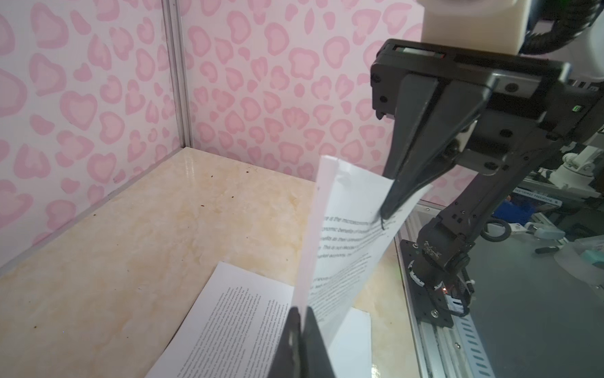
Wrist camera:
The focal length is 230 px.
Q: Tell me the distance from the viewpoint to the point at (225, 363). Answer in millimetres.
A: 332
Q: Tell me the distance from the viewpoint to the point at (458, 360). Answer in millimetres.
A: 397
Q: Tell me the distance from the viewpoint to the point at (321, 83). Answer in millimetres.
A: 668
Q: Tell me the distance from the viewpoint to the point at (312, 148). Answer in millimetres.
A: 770
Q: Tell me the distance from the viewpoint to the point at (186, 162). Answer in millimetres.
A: 715
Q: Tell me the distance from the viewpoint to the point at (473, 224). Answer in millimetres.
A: 390
